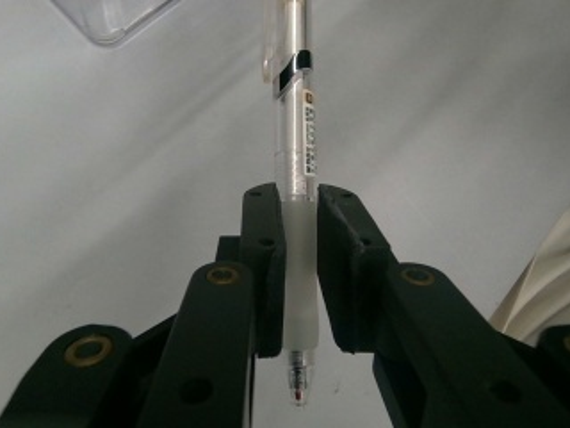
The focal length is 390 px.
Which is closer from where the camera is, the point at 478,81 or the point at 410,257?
the point at 410,257

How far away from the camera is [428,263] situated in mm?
188

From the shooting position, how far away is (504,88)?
0.221 meters

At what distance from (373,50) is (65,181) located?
0.511ft

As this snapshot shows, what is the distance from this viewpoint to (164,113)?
161 mm

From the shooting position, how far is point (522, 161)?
217mm

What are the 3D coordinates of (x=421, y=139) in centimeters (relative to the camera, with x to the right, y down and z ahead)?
(6.9, -3.7, 19.8)

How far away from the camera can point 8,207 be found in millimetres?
139

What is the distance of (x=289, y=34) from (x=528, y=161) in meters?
0.181

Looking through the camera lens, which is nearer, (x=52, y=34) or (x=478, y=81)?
(x=52, y=34)

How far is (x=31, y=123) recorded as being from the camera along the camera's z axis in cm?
14.5

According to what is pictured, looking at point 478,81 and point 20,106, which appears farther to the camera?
point 478,81

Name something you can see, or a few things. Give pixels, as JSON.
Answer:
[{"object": "clear pen", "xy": [298, 134]}]

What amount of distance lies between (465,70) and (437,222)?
88 millimetres

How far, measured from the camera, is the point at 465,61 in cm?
21.5

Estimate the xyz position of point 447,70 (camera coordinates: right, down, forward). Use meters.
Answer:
(0.087, -0.077, 0.210)

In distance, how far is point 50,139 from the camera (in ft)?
0.481

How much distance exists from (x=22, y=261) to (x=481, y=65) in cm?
24.3
